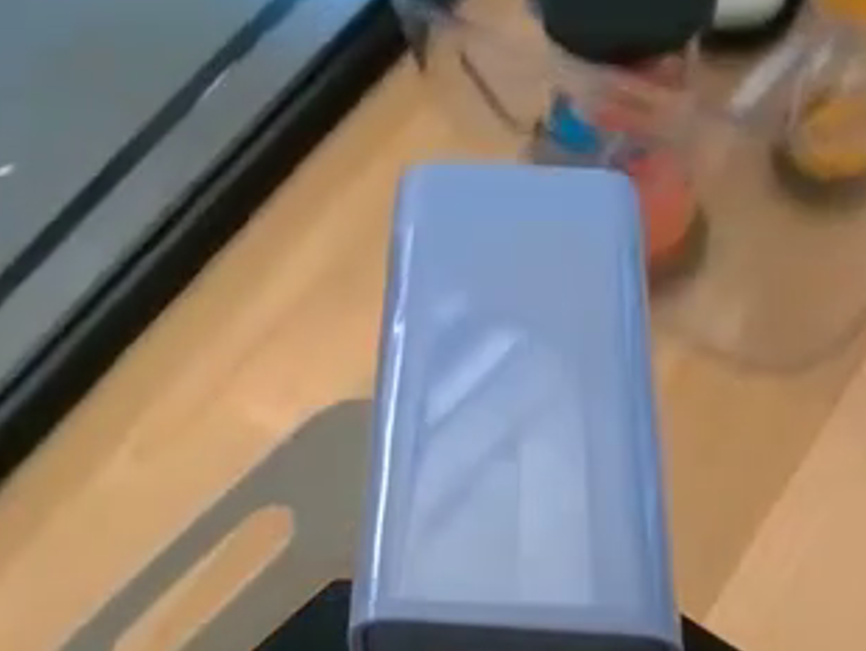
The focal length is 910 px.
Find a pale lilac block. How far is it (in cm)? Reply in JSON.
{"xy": [509, 428], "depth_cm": 8.2}
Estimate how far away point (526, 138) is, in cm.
27.3
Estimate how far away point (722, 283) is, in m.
0.31
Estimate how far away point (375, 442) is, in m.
0.08
